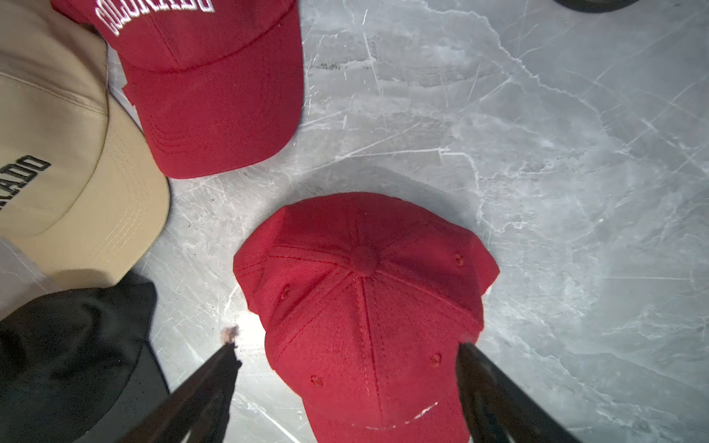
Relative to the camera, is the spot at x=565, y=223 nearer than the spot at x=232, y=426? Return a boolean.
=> True
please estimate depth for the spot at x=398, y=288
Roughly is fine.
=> 14 cm.
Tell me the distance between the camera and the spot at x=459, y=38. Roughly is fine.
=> 21 cm.
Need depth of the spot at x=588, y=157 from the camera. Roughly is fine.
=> 21 cm.
